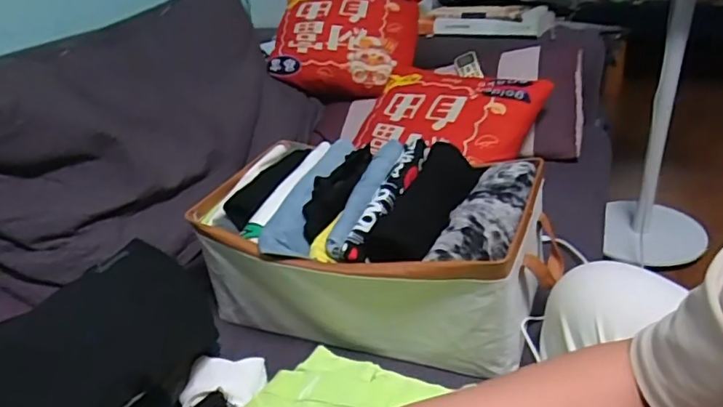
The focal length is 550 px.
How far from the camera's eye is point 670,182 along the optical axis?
6.558 ft

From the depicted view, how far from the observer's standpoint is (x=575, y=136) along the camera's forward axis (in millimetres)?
1097

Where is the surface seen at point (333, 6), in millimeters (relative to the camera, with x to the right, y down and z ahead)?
(-69, -486, 1365)

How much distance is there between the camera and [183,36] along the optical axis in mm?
1177

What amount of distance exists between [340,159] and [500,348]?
1.264 ft

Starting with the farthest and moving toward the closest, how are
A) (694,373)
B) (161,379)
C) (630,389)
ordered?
(161,379), (630,389), (694,373)

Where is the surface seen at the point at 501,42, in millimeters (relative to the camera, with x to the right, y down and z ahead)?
(327, -376, 1294)

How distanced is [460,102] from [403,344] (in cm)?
51.4

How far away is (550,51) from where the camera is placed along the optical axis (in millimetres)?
1250

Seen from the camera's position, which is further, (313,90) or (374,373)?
(313,90)

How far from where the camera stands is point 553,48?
1268mm

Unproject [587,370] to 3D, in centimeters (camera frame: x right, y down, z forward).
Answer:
(16.7, 12.3, 40.9)

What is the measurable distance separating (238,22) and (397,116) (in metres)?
0.495

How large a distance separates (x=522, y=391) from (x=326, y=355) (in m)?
0.402

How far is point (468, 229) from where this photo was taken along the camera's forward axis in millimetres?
695

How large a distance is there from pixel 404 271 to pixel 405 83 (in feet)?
2.053

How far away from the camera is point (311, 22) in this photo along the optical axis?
1.311 meters

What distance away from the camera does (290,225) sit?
0.779 meters

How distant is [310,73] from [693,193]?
153.0cm

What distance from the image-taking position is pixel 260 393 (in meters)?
0.716

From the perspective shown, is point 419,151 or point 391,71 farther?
point 391,71

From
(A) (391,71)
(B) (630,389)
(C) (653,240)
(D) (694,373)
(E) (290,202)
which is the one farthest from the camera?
(C) (653,240)

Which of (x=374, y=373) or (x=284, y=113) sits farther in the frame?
(x=284, y=113)
